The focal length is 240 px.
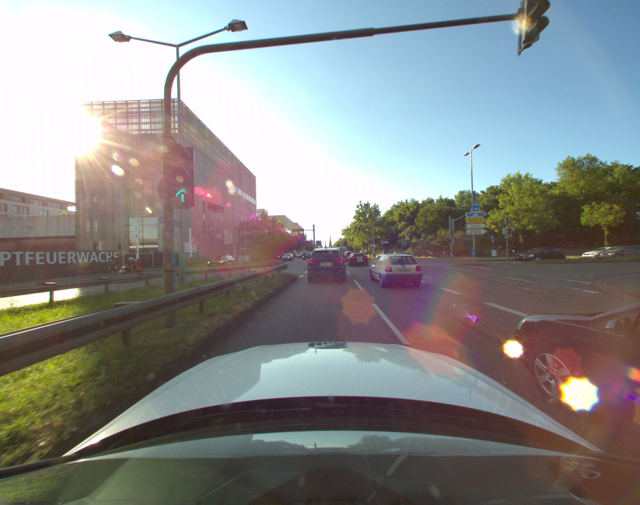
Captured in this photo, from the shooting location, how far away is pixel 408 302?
288 inches

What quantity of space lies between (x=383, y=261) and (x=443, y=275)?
6029 millimetres

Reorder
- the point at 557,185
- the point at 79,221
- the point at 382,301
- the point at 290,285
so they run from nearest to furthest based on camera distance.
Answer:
the point at 382,301 < the point at 290,285 < the point at 79,221 < the point at 557,185

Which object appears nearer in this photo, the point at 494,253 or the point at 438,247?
the point at 494,253

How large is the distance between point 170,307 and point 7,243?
66.4 meters

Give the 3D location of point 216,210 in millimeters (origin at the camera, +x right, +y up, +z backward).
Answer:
(-24393, 8926, -53990)

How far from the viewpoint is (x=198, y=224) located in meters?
44.0

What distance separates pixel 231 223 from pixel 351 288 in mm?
54576

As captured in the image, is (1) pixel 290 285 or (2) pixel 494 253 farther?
(2) pixel 494 253

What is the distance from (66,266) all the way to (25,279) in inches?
119

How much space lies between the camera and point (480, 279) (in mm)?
12042

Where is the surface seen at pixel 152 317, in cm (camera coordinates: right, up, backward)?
(-246, -94, -342)

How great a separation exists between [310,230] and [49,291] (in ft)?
116

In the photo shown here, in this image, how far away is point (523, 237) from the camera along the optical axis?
38.7 meters

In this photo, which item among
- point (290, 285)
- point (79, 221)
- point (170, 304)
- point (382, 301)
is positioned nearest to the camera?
point (170, 304)

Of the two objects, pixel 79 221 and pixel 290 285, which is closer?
pixel 290 285

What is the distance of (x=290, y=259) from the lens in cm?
4575

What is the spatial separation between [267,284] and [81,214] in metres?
48.4

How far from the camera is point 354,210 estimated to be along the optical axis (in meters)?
53.4

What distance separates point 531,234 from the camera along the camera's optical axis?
127 feet

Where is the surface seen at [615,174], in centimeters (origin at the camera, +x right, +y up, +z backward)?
(5772, 1509, -4753)

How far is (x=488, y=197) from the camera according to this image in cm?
4746

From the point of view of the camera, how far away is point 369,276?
584 inches
